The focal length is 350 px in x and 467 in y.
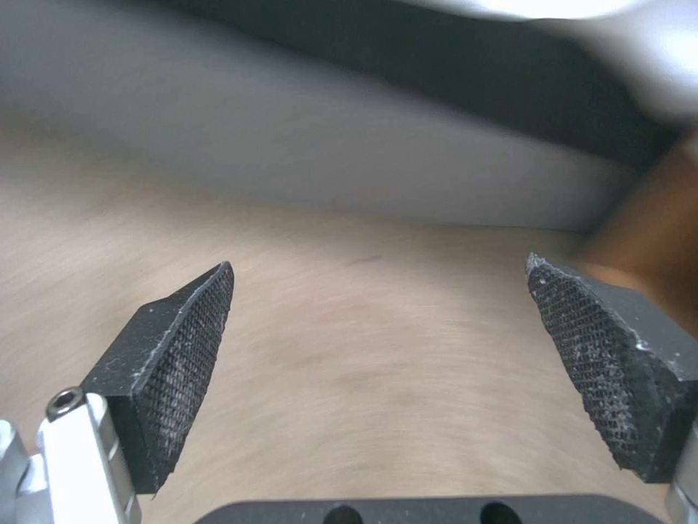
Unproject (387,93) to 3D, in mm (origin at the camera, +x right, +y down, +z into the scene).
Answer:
(40, -139, 378)

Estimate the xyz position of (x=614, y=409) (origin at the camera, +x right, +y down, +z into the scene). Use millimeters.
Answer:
(63, 26, 83)

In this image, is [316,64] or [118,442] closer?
[118,442]

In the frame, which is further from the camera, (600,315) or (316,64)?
(316,64)

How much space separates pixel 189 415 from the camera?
0.092 metres

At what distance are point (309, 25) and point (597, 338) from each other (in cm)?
32.0

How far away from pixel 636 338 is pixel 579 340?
1.8 cm

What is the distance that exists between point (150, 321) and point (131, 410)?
2.2cm

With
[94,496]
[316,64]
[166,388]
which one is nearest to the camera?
[94,496]

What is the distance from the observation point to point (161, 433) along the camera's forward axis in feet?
0.258

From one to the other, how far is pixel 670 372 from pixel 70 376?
440 mm

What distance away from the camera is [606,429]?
0.086m

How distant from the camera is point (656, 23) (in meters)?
0.298

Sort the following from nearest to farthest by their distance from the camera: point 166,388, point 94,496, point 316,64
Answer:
1. point 94,496
2. point 166,388
3. point 316,64

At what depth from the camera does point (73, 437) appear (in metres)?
0.064

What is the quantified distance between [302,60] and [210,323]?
11.83 inches

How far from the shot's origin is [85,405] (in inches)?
2.66

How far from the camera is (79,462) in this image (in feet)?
0.199

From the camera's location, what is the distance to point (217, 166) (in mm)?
448

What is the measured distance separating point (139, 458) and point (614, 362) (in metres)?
0.109

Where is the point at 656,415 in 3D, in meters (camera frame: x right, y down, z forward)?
(0.063, 0.023, 0.071)

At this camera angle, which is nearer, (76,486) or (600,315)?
(76,486)

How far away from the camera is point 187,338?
9.0 cm
